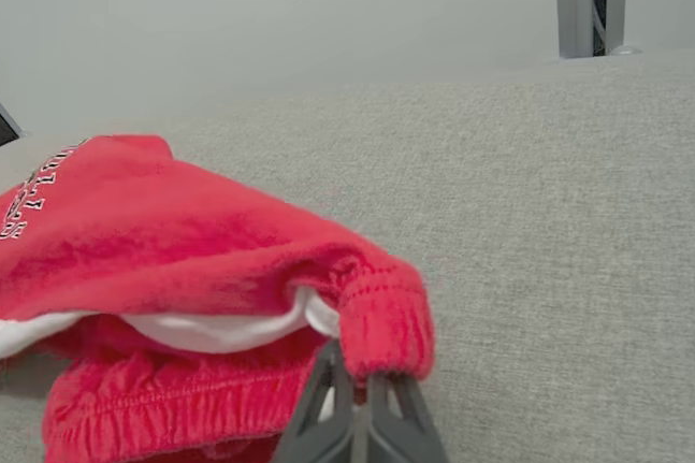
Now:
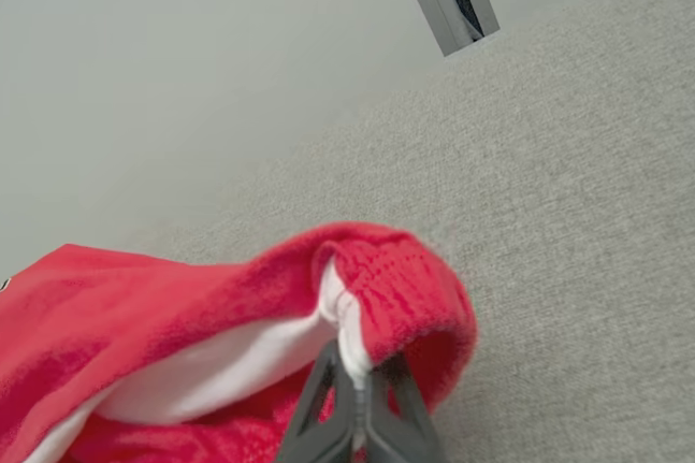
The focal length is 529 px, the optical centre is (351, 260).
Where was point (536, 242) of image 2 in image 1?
[577, 306]
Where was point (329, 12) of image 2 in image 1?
out of view
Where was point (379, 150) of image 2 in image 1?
[465, 143]
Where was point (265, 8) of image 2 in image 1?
out of view
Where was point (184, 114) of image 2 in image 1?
out of view
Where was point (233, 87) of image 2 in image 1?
out of view
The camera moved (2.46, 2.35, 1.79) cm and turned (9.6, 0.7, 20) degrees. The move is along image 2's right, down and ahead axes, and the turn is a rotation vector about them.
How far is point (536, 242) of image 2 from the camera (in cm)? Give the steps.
Same point in image 1: (577, 306)
Lens distortion: small
With the camera's turn undone = (577, 306) rotated by (-9.6, -0.7, -20) degrees = (591, 314)
Disparity in y = 314 − 242 = 72 px
Pixels from centre = 314 − 260 = 54 px
Depth = (focal length × move down − pixels from centre × move ahead) / disparity = (529 × 2.35 − 54 × 1.79) / 72 = (1243.15 − 96.66) / 72 = 1146.49 / 72 = 15.9 cm
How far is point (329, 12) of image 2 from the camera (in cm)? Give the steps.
Same point in image 1: out of view, so can't triangulate
Depth by eye ≈ 54.8 cm
